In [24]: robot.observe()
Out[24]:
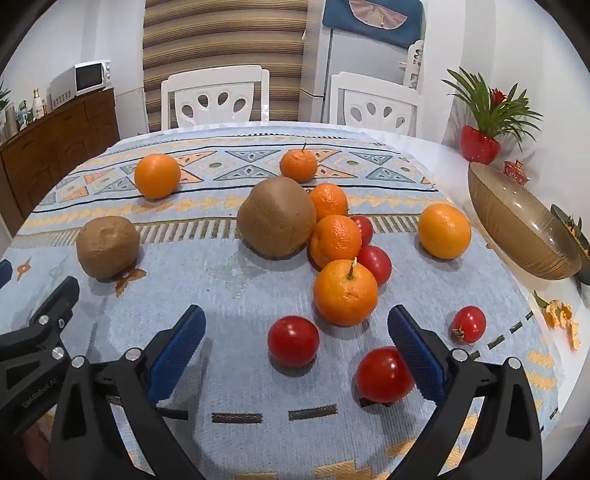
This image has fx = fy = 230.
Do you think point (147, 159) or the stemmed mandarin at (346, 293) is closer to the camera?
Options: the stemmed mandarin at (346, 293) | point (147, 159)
the stemmed mandarin at (346, 293)
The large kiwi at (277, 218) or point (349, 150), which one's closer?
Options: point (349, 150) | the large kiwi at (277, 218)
the large kiwi at (277, 218)
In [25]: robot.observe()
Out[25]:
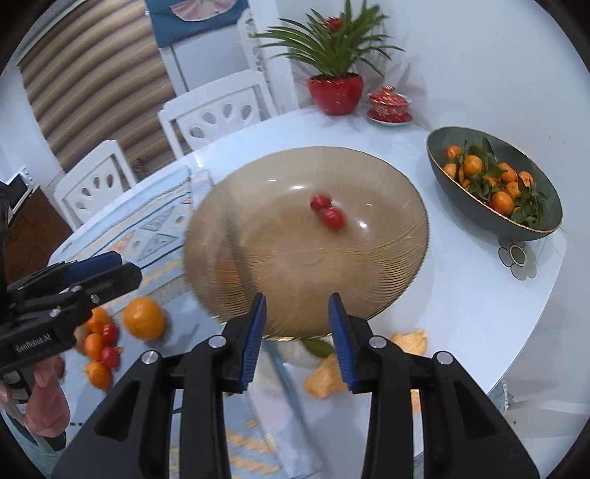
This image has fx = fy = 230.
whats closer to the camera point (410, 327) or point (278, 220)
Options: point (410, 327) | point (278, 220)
point (410, 327)
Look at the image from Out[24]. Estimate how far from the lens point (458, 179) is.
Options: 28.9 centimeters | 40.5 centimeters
40.5 centimeters
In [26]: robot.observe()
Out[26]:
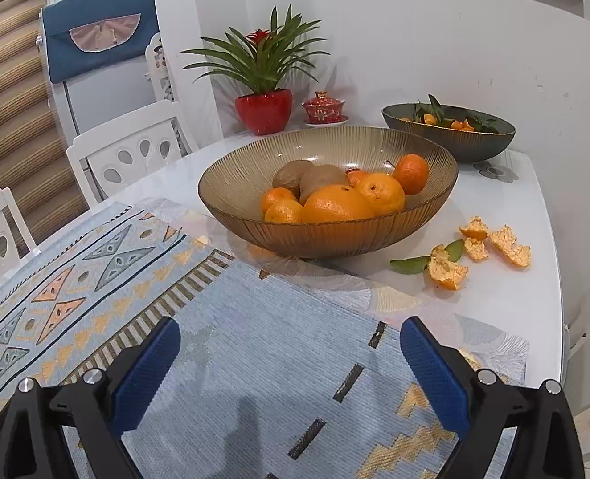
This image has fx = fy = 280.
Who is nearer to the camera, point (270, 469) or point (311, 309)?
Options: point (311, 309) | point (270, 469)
point (270, 469)
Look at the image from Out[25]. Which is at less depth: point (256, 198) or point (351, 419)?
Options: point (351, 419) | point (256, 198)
point (351, 419)
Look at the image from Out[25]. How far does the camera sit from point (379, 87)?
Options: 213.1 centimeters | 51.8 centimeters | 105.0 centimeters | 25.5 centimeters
51.8 centimeters
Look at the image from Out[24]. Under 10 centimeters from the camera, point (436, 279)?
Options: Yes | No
No
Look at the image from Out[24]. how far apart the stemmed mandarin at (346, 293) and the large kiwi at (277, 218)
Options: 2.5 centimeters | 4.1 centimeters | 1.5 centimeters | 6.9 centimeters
6.9 centimeters
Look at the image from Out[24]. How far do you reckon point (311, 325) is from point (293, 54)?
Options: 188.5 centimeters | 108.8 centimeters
188.5 centimeters
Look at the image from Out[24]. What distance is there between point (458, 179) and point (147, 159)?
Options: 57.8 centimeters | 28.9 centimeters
57.8 centimeters
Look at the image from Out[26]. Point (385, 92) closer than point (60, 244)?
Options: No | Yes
No
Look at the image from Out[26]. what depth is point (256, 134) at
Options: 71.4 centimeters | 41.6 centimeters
71.4 centimeters
